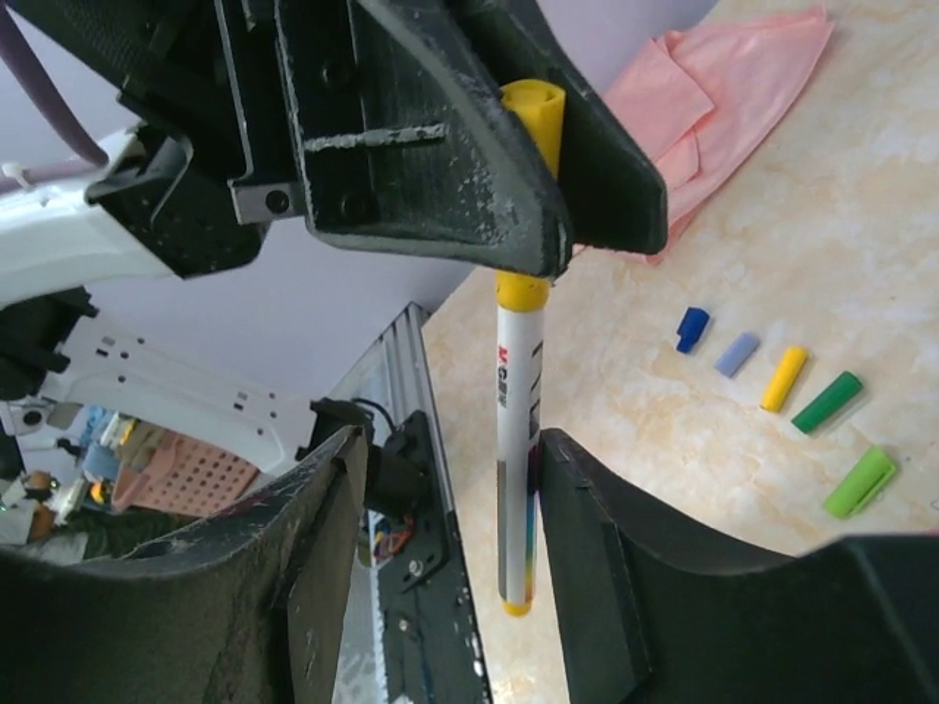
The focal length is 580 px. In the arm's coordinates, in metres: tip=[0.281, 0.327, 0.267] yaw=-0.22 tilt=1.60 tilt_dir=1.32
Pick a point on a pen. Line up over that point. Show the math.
Pen: at (514, 439)
Spot straight below the gripper: (830, 637)
Offset right in the image ~ 0.021 m, after correcting for the viewing angle (in raw pixels, the point is left of the landing spot)
Offset up in the image ~ -0.013 m, after correcting for the viewing angle (in raw pixels, the point is above the landing spot)
Image right, in the arm's axes = (cos(yaw), sin(yaw)) = (cos(-0.22), sin(-0.22)) = (0.976, -0.218)
Image up, in the arm's axes = (-sin(yaw), cos(yaw)) = (0.218, 0.976)
Move = offset right * image right + offset up * image up = 0.021 * (0.976, -0.218) + (-0.013) * (0.218, 0.976) = (0.018, -0.017) m
New position = tip + move = (0.281, 0.327) + (0.018, -0.017) = (0.299, 0.310) m
Distance to move = sqrt(0.018**2 + (-0.017)**2) = 0.025 m
Lined up before the move (within 0.02 m)? 0.025 >= 0.02, so no
